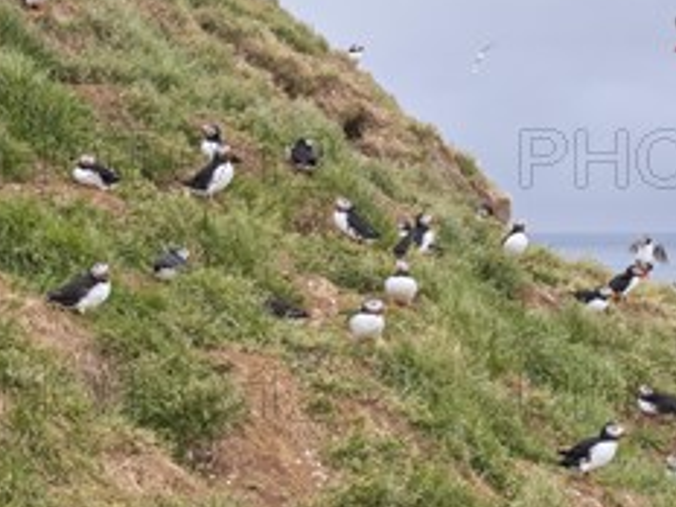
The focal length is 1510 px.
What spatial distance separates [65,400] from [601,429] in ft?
21.1

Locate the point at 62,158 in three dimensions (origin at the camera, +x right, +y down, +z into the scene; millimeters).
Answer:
(-2773, -955, 15001)

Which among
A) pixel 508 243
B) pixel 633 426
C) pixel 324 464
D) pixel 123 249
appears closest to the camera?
pixel 324 464

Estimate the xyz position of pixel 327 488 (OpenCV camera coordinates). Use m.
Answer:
(-0.08, 1.74, 11.24)

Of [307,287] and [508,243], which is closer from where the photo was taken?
[307,287]

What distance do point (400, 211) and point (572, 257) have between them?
5.08 metres

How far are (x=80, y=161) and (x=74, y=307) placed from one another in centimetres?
328

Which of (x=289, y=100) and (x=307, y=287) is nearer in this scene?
(x=307, y=287)

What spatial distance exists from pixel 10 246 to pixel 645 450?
23.7 ft

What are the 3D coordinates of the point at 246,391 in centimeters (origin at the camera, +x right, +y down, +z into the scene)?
(-72, 109, 1183)

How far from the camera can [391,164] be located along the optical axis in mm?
20969

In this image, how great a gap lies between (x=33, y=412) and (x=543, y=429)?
20.2ft

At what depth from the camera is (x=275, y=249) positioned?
15.2 m

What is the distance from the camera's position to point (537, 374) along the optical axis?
16.4 m

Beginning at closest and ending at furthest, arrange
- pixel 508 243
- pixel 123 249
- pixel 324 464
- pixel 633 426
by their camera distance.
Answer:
pixel 324 464 < pixel 123 249 < pixel 633 426 < pixel 508 243

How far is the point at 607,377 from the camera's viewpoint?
17063 mm

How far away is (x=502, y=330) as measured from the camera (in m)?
16.7

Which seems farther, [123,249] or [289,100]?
[289,100]

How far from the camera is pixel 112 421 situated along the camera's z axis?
10615 mm

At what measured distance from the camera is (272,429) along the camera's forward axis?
11689 millimetres

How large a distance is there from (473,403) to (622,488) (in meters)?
1.59

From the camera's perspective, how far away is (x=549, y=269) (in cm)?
2025

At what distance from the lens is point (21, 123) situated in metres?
15.0
